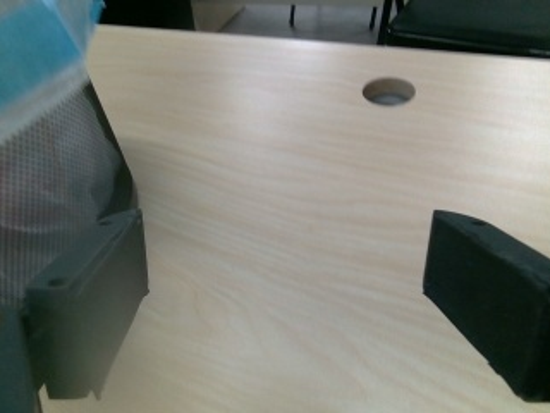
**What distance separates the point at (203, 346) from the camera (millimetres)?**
228 mm

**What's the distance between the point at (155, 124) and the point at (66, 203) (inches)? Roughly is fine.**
7 in

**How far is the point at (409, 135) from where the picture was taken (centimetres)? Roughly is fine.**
33 cm

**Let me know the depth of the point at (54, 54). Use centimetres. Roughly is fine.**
15 cm

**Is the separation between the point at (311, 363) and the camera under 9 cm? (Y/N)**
N

